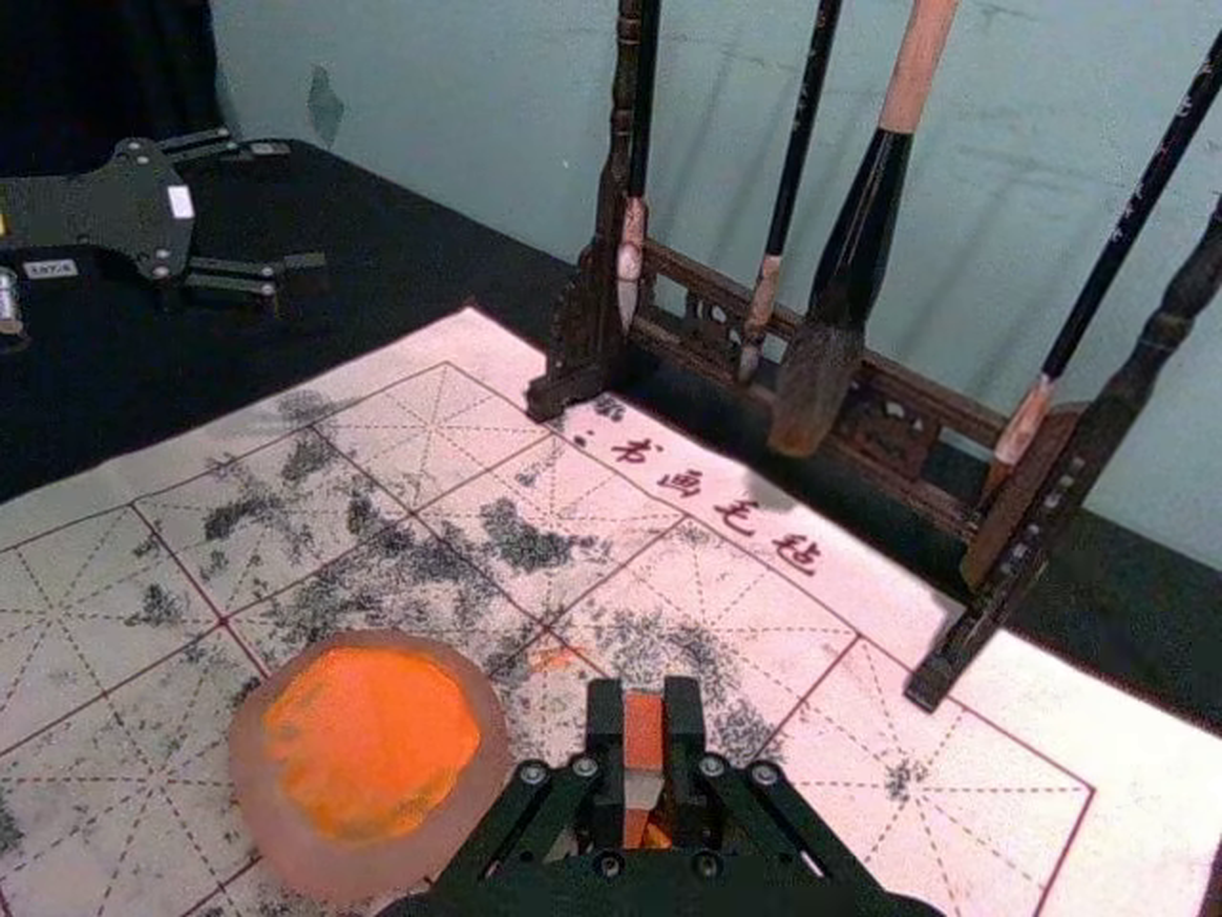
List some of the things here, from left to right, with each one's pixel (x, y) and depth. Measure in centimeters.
1. orange paint dish: [361, 767], 26.5 cm
2. white calligraphy mat: [409, 486], 39.5 cm
3. calligraphy brush: [634, 224], 37.0 cm
4. calligraphy brush: [821, 358], 30.1 cm
5. wooden brush stand: [892, 419], 32.3 cm
6. calligraphy brush: [1030, 415], 26.4 cm

